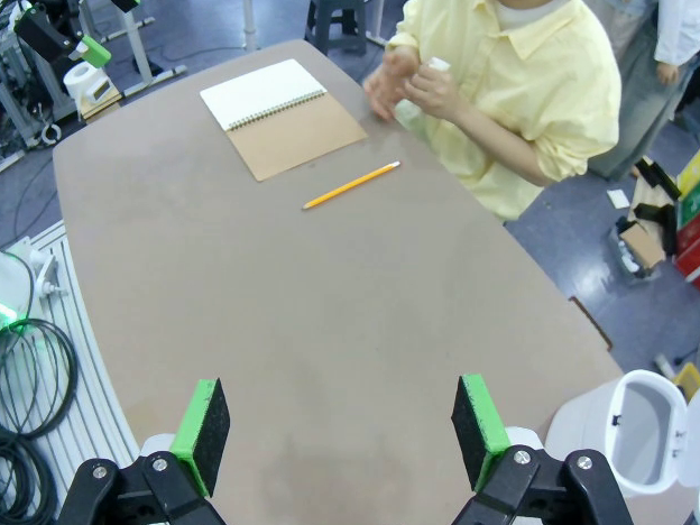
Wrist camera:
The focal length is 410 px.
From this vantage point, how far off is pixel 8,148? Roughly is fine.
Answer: 1.8 m
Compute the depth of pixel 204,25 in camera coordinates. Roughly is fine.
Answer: 2.5 m
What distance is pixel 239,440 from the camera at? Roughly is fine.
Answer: 0.4 m
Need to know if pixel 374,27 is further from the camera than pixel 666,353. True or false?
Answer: true
